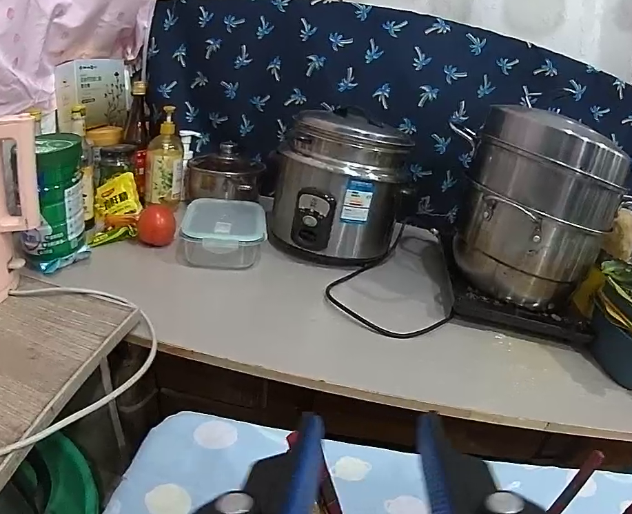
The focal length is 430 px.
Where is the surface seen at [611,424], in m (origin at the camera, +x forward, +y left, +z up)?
(0.470, -0.428, -0.235)

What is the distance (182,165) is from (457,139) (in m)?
0.628

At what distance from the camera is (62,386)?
1.217ft

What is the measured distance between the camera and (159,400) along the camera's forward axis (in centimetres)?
71.4

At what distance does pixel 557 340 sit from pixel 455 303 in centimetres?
22.2

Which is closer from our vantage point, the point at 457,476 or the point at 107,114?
the point at 457,476

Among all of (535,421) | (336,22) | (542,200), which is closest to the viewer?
(535,421)

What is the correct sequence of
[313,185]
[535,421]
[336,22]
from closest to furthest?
[535,421], [313,185], [336,22]

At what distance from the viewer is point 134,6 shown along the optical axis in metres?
0.821

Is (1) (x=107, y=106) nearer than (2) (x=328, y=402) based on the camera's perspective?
No

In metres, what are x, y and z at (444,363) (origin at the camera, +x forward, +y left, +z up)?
(0.563, -0.181, -0.148)

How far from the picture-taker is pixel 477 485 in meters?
0.075

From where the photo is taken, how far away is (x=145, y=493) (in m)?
0.349

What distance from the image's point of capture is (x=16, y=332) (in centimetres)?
42.9

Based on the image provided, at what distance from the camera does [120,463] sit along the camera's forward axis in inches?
24.23

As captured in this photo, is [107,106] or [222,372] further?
[107,106]

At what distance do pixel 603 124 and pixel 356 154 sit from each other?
0.652 metres

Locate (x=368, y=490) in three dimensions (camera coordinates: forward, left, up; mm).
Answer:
(390, -50, -242)

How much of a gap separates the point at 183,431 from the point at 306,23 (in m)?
0.870

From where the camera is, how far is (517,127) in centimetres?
59.3

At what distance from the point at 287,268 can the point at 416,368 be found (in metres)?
0.313

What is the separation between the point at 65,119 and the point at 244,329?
66.5cm

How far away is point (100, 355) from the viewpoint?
1.435ft
